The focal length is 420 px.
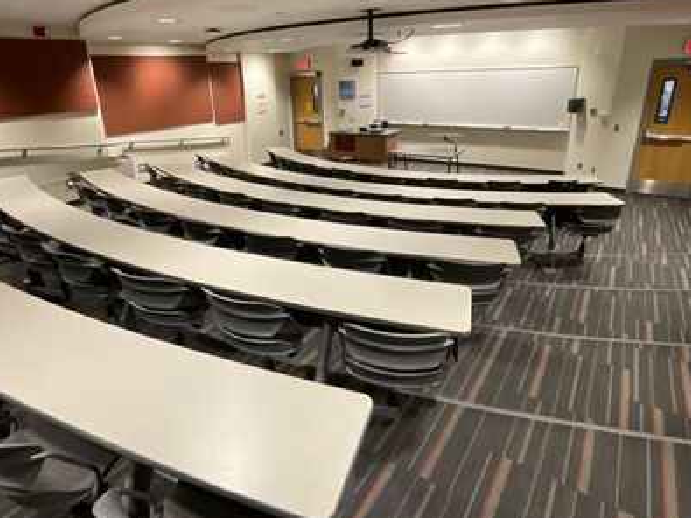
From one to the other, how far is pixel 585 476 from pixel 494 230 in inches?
81.9

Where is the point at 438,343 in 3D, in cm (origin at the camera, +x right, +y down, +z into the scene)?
(44, 41, 209)

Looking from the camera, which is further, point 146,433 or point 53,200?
point 53,200

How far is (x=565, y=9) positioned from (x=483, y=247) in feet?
12.3

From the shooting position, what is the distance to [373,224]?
4.09 meters

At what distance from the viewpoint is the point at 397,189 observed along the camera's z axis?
5.14 meters

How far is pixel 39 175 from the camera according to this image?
272 inches

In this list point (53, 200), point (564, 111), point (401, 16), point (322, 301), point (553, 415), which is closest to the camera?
point (322, 301)

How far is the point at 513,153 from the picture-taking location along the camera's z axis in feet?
32.4

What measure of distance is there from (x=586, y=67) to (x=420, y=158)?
3688 millimetres

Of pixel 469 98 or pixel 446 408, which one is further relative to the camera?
pixel 469 98

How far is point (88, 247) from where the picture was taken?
3.02 m

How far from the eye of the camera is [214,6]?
4.17 m

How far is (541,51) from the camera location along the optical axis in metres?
8.85

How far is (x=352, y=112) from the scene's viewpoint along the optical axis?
11.4 m

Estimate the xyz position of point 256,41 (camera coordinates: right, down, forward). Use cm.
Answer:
(-174, -420, 800)

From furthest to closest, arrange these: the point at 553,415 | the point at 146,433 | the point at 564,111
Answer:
the point at 564,111
the point at 553,415
the point at 146,433

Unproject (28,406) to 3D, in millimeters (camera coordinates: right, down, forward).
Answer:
(-1163, 539, 1507)

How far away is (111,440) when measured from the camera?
1.37m

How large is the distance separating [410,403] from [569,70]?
335 inches

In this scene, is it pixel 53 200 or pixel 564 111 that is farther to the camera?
pixel 564 111

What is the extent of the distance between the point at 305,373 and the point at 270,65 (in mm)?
10291

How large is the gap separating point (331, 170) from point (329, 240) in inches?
148
